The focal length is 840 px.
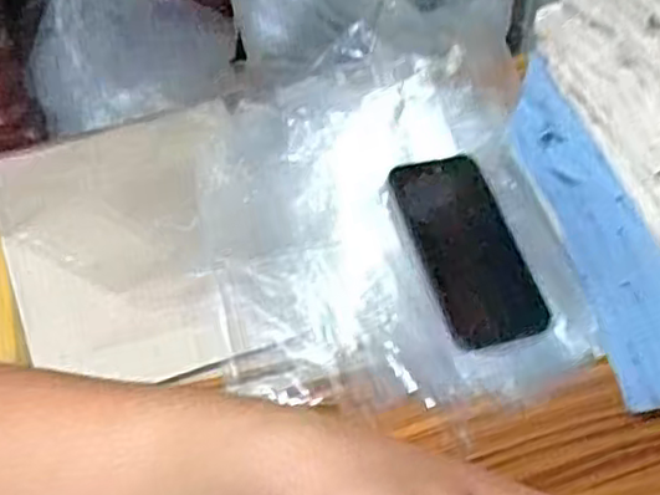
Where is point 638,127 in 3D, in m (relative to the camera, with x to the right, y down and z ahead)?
(0.194, -0.076, 0.525)

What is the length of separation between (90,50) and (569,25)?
4.478 ft

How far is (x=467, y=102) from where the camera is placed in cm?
74.3

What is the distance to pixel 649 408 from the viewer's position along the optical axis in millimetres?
564

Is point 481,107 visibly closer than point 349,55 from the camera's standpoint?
Yes

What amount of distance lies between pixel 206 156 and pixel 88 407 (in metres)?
0.395

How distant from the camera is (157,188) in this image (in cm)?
68.4

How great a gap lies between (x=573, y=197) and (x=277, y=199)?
22.6 cm

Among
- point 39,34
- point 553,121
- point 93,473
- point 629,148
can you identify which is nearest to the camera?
point 93,473

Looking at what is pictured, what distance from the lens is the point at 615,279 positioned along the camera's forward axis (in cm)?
58.1

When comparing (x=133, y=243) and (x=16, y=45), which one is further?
(x=16, y=45)

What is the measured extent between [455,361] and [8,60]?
135.4 centimetres

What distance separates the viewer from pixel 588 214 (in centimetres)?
60.1

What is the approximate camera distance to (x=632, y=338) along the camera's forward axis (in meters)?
0.574

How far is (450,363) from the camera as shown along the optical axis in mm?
617

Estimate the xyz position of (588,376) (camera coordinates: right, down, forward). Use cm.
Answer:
(18.8, 9.4, 60.8)

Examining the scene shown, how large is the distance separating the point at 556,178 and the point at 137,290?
322mm

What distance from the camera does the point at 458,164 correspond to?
0.703 metres

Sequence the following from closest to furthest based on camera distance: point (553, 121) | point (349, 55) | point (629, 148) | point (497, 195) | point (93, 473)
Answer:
point (93, 473), point (629, 148), point (553, 121), point (497, 195), point (349, 55)

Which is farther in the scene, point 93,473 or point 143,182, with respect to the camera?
point 143,182

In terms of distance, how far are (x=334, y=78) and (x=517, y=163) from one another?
200mm

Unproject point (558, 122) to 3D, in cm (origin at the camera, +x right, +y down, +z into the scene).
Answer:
(16.7, -9.1, 60.9)

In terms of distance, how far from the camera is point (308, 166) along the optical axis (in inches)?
27.08
